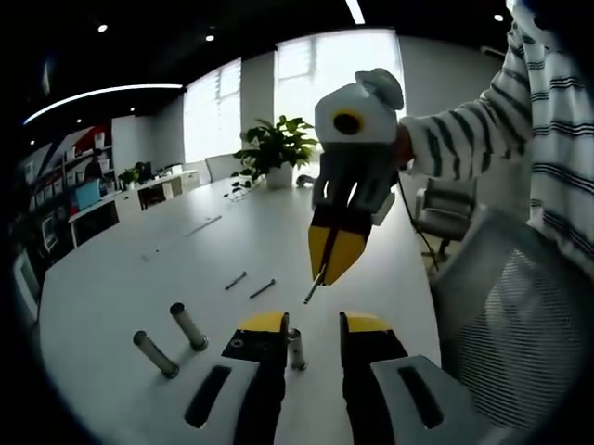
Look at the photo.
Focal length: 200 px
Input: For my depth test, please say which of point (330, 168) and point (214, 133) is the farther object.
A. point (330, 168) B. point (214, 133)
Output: B. point (214, 133)
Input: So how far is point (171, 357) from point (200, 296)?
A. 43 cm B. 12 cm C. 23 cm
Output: B. 12 cm
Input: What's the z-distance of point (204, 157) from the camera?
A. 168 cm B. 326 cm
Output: B. 326 cm
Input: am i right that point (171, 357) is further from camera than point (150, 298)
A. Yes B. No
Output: B. No
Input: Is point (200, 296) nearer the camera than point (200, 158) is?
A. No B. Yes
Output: B. Yes
